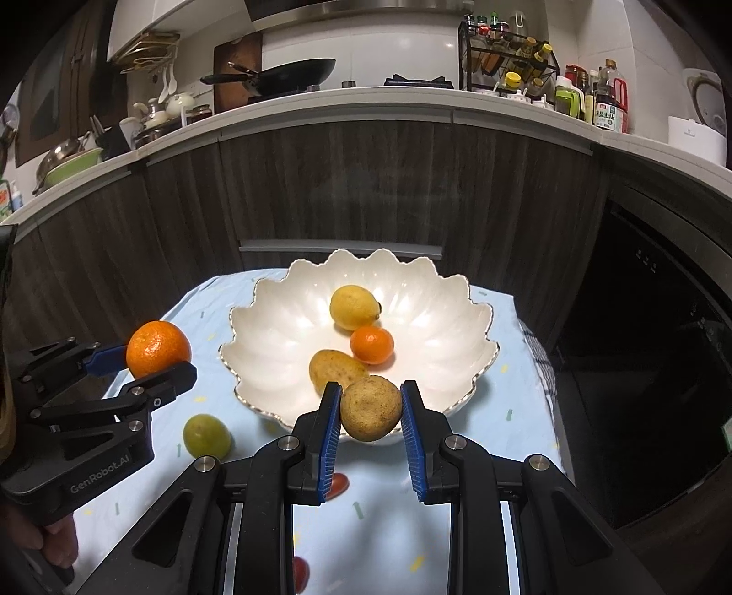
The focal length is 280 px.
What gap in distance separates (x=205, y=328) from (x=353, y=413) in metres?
0.357

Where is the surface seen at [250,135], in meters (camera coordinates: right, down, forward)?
(-0.299, -0.451, 0.557)

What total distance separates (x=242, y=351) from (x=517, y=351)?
317 mm

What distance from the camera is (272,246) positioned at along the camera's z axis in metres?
0.752

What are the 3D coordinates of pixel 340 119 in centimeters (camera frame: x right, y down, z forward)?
(-6.6, -43.6, 51.7)

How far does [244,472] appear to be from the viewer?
0.063 meters

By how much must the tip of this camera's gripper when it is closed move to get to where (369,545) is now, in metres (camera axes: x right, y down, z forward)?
(-0.001, 0.141, 0.034)

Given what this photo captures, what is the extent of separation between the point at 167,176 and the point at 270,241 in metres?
0.440

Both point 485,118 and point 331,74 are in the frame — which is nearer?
point 485,118

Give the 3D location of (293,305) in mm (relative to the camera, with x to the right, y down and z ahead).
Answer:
(-101, -12, 364)

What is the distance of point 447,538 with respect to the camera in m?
0.162

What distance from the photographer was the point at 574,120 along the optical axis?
1.240ft

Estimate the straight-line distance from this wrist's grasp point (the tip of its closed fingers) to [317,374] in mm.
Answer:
144

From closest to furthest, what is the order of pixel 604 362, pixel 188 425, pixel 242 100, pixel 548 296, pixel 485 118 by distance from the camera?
pixel 188 425 < pixel 485 118 < pixel 604 362 < pixel 548 296 < pixel 242 100

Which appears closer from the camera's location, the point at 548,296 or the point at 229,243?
the point at 548,296

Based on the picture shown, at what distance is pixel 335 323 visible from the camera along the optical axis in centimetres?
36.6

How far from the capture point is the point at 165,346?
0.132 meters

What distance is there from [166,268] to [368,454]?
1047mm

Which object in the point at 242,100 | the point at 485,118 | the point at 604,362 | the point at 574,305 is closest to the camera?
the point at 485,118

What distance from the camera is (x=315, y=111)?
20.08 inches

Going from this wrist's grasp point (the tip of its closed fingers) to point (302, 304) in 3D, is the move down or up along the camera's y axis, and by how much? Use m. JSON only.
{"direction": "up", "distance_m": 0.051}

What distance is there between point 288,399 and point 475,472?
23.9cm

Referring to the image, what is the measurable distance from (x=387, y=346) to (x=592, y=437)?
2.013 feet

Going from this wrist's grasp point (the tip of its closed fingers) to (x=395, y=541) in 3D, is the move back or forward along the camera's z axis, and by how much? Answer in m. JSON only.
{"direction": "forward", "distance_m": 0.036}

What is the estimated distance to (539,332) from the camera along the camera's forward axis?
0.771 m

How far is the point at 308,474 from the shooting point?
2.58 inches

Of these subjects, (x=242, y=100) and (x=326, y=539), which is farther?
(x=242, y=100)
